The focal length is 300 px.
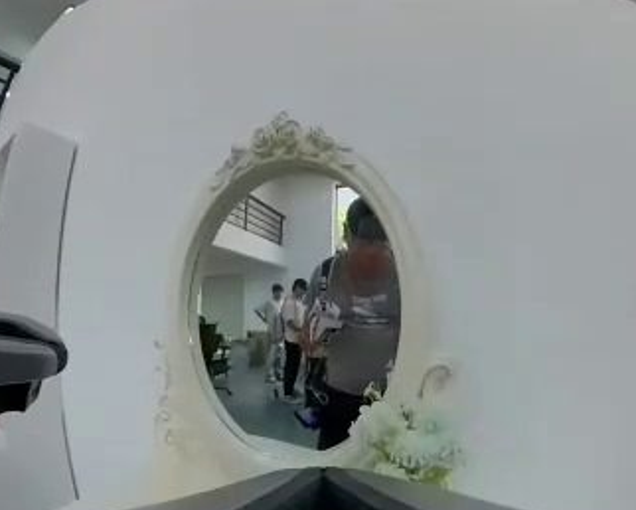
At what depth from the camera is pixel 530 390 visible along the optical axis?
435mm

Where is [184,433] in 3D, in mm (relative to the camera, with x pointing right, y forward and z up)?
(-334, 610, -424)

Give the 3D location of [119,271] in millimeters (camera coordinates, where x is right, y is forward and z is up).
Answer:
(-554, 755, -28)

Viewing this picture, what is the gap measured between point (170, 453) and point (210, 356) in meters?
0.295

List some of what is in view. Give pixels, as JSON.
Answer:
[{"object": "mirror", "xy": [305, 299]}]

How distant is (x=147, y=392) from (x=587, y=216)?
3.531 feet

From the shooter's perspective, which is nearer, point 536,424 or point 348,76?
point 536,424

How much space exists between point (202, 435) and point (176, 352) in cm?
20.6

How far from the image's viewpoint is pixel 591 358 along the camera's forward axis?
41.2 centimetres

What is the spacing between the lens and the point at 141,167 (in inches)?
31.24

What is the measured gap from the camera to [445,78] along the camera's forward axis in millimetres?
581

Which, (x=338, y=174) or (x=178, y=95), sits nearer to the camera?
(x=338, y=174)

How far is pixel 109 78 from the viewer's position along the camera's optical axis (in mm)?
988

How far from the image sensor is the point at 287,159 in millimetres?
629

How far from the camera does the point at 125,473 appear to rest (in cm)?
66.2

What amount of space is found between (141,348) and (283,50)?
2.736 ft

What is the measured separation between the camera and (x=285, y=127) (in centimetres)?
64.1
